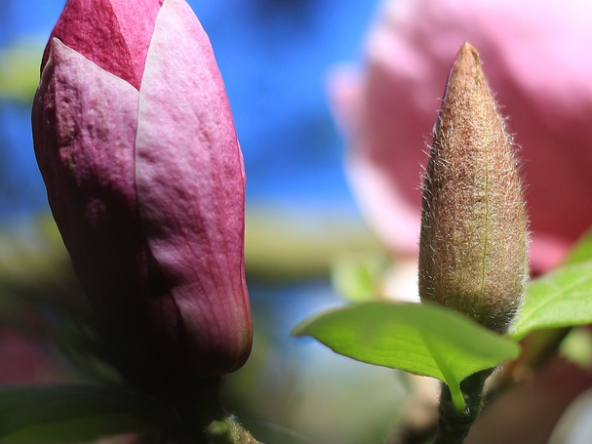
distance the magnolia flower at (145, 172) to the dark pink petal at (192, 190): 0.6 centimetres.
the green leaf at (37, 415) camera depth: 20.6 centimetres.
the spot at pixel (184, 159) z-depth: 18.9 centimetres.
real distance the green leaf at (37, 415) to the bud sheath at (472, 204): 5.9 centimetres.
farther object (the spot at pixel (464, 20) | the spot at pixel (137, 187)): The spot at pixel (464, 20).
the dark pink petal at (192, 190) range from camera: 19.0 centimetres.
